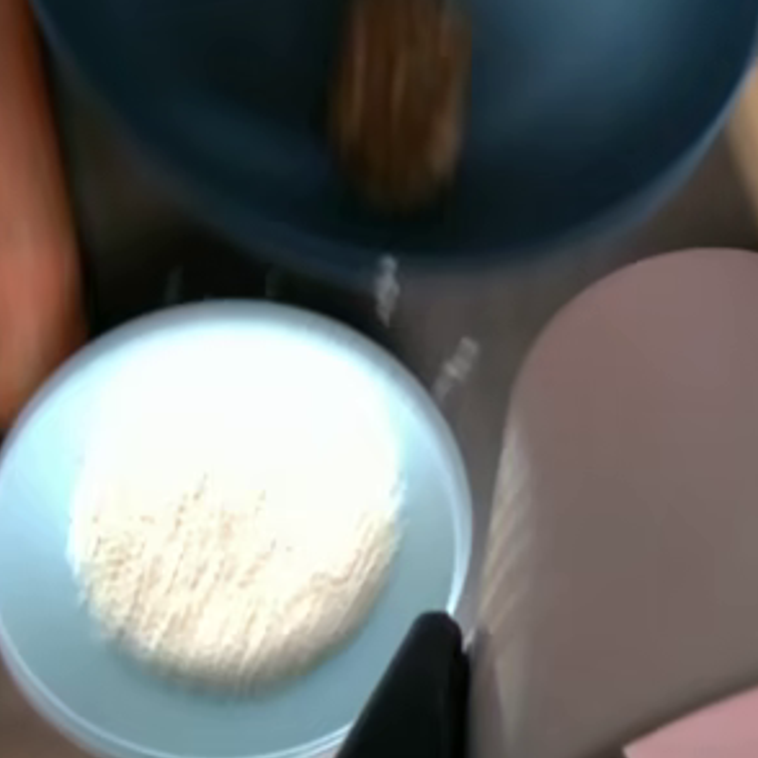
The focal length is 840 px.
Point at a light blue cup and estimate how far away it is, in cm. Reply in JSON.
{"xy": [176, 730], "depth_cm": 22.6}
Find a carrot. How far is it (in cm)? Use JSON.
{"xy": [21, 230], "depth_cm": 21.7}
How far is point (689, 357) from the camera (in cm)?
9.8
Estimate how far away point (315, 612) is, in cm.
24.9
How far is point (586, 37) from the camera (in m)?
0.265
